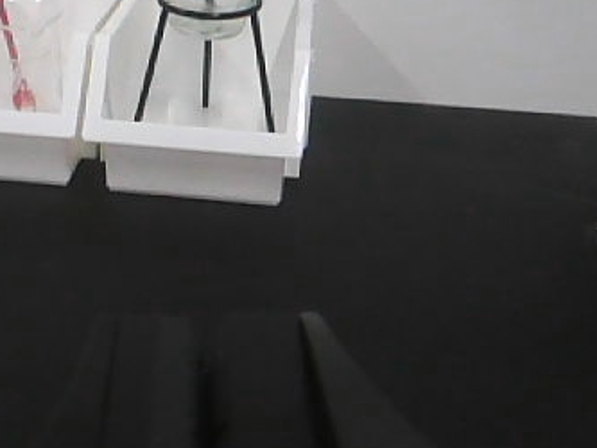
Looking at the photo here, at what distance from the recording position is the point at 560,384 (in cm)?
53.3

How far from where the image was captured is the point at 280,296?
0.573 meters

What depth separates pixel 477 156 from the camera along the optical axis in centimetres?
76.9

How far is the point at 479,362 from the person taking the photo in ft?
1.775

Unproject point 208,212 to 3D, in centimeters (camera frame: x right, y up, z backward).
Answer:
(-6.5, 0.8, -64.6)

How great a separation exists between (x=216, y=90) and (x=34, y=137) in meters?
0.220

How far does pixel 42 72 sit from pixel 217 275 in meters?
0.282

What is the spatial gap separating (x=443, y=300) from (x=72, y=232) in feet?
0.822

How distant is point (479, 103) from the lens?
85.7 cm

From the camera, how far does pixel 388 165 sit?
741 mm

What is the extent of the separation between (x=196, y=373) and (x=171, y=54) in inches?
26.34

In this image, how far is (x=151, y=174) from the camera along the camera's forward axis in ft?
2.097

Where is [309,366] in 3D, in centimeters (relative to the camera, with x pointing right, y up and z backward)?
(0.1, -1.6, -10.5)

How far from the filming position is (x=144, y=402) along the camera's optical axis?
9.4 cm

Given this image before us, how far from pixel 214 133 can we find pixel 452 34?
0.307 meters

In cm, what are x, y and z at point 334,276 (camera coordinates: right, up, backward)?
(2.3, -3.5, -59.8)

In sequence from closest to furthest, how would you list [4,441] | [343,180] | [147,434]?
1. [147,434]
2. [4,441]
3. [343,180]

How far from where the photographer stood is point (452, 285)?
60.5 cm

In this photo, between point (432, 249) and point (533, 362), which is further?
point (432, 249)

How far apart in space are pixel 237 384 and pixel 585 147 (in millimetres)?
748

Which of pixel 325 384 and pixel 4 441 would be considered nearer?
pixel 325 384

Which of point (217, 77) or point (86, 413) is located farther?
point (217, 77)

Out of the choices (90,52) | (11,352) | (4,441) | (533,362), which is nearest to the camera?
(4,441)
